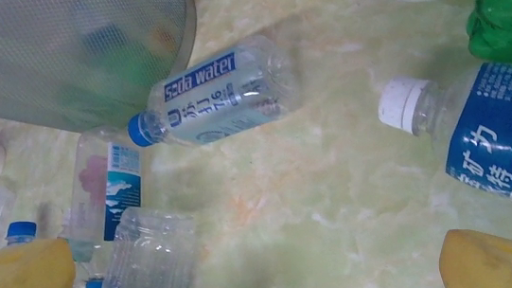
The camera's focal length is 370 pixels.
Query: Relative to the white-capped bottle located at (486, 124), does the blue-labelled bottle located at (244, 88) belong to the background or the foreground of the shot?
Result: the background
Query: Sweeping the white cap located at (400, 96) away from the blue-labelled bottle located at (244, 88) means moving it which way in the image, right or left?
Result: right
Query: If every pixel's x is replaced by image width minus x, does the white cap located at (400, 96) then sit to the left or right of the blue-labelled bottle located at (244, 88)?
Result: left
